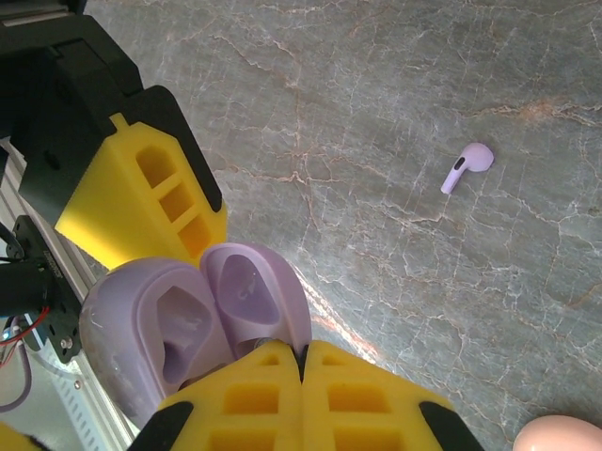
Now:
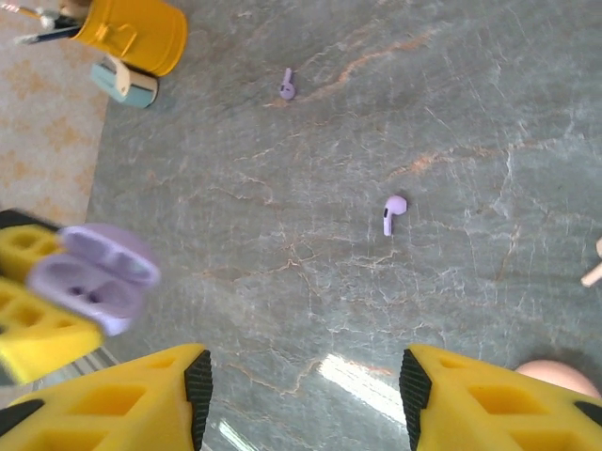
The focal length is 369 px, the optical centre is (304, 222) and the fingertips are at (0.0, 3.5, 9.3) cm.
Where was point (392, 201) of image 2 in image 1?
[474, 151]
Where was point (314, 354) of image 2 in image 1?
[289, 295]
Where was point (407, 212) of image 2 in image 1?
[486, 172]
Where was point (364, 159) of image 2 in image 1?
[454, 73]
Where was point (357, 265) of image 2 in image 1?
[385, 214]
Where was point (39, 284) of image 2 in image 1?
out of view
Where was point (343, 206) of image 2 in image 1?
[396, 129]
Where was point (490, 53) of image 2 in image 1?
out of view
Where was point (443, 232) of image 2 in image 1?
[525, 218]
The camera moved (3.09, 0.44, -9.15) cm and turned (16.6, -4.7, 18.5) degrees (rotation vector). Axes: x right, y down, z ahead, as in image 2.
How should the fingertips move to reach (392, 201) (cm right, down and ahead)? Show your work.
Match in image 1: (474, 151)
Lens distortion: small
Without the rotation = (474, 151) rotated by (-16.6, 4.7, -18.5) degrees = (490, 201)
Disparity in x = 490 - 392 = 98 px
Pixels from centre = 490 - 304 = 186 px
Depth = (focal length * move right - pixels from centre * move ahead) / disparity = (369 * 3.09 - 186 * (-9.15)) / 98 = (1140.21 - (-1701.9)) / 98 = 2842.11 / 98 = 29.0 cm
Right of the camera = (x - centre x) * depth / focal length = (392 - 304) * 29.0 / 369 = 6.9 cm
Down from the camera = (y - centre y) * depth / focal length = (201 - 222) * 29.0 / 369 = -1.7 cm
From the fingertips = (right, down, depth) - fingertips = (6.9, -1.7, 29.0) - (0.0, 3.5, 9.3) = (6.9, -5.2, 19.7) cm
Between the fingers? no
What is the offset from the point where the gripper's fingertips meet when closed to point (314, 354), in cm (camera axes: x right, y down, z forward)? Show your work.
Match in image 1: (289, 295)
Lens distortion: small
Without the rotation = (289, 295) rotated by (-16.6, 4.7, -18.5) degrees = (364, 411)
Disparity in y = 411 - 354 = 57 px
Pixels from centre = 411 - 222 = 189 px
Depth = (focal length * move down - pixels from centre * move ahead) / disparity = (369 * 0.44 - 189 * (-9.15)) / 57 = (162.36 - (-1729.35)) / 57 = 1891.71 / 57 = 33.2 cm
Right of the camera = (x - centre x) * depth / focal length = (314 - 304) * 33.2 / 369 = 0.9 cm
Down from the camera = (y - centre y) * depth / focal length = (354 - 222) * 33.2 / 369 = 11.9 cm
From the fingertips = (right, down, depth) - fingertips = (0.9, 11.9, 33.2) - (0.0, 3.5, 9.3) = (0.9, 8.4, 23.9) cm
Between the fingers? no
